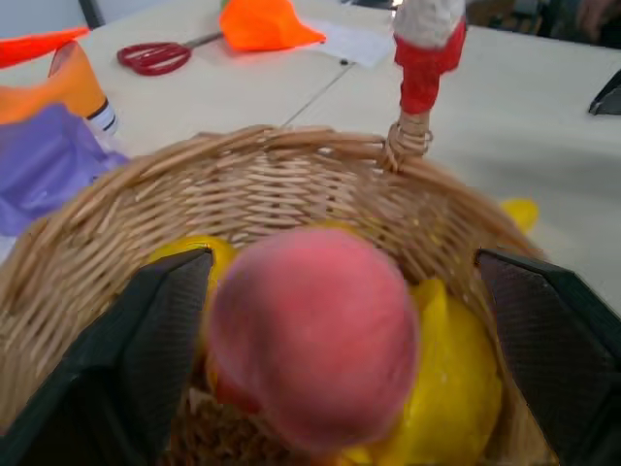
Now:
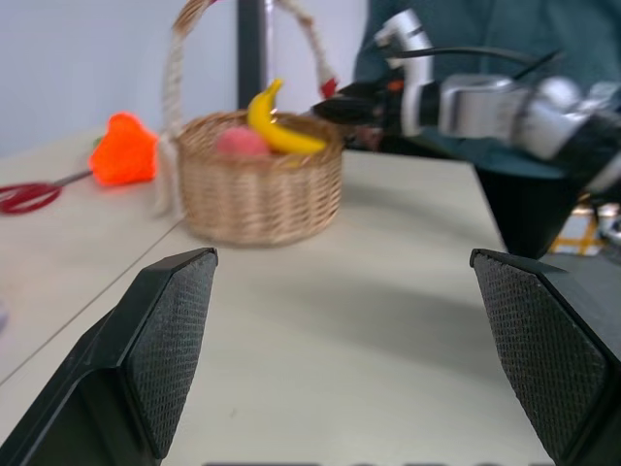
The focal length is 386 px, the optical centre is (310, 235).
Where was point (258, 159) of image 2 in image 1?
hidden
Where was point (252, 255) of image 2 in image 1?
hidden
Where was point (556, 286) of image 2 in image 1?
on the gripper
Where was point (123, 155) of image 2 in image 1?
[255, 18]
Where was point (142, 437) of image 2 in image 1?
on the gripper
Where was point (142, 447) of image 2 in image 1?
on the gripper
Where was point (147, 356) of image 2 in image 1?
on the gripper
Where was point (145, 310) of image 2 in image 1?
on the gripper
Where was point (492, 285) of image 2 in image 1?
on the gripper
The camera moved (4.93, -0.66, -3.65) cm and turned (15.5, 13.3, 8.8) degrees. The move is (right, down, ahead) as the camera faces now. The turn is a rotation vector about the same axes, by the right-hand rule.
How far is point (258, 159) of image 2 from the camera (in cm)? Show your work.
Match in image 1: hidden, so can't triangulate
Depth ~ 37.0 cm
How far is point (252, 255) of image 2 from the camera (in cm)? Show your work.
Match in image 1: hidden, so can't triangulate
Depth ~ 40.5 cm
